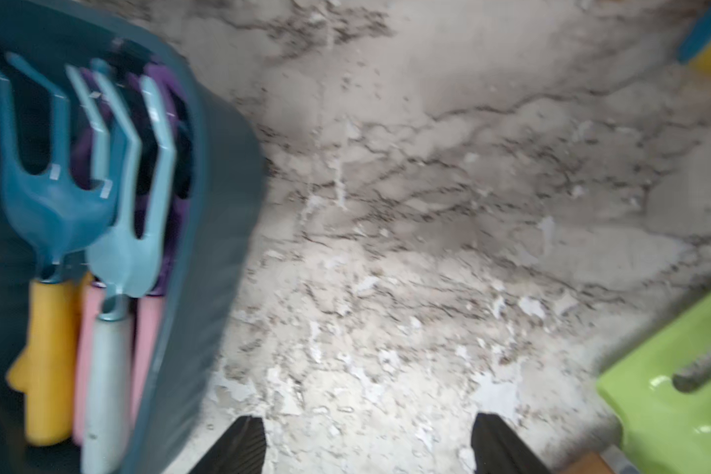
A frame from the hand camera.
### If the camera stays put, does the yellow handle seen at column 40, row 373 need to go right or left to end up horizontally centred?
right

### Determine whether a 2 inches forward translation of the gripper moves the fingertips beyond the point level with the yellow handle.
no

